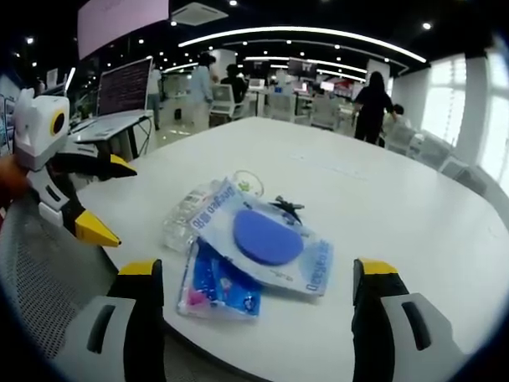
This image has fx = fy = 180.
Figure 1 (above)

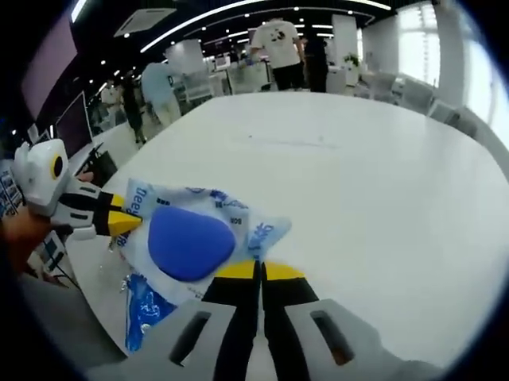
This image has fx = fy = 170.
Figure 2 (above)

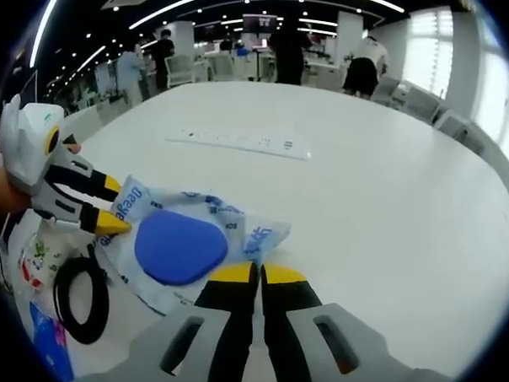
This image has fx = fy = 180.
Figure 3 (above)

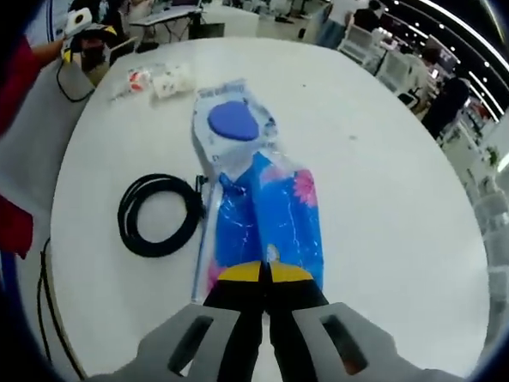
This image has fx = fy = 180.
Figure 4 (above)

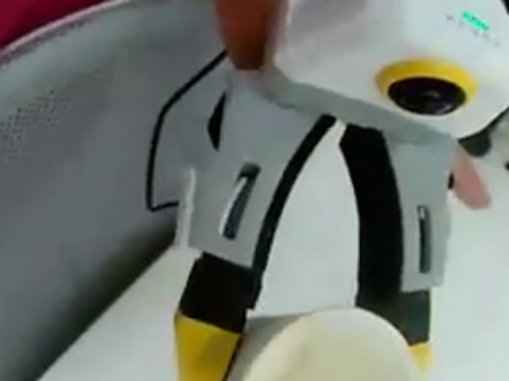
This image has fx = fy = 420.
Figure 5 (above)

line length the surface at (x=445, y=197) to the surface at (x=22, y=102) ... 21.4 cm
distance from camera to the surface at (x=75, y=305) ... 32.1 cm
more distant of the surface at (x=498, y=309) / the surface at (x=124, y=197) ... The surface at (x=498, y=309)
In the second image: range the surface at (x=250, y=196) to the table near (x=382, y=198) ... 24.7 cm
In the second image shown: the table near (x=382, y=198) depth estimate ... 24.7 cm
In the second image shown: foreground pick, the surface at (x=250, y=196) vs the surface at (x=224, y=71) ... The surface at (x=250, y=196)
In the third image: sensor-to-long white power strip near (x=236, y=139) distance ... 31.9 cm
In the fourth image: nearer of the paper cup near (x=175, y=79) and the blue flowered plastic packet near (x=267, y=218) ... The blue flowered plastic packet
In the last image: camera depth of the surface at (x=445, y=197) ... 15.4 cm
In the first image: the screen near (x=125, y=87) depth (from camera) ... 50.2 cm
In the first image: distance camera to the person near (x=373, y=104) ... 168.0 cm
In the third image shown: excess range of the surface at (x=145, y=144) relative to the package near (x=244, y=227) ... 17.3 cm
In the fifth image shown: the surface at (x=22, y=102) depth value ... 20.1 cm
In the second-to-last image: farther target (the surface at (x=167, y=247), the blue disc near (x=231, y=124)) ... The blue disc near (x=231, y=124)
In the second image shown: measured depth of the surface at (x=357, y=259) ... 18.6 cm
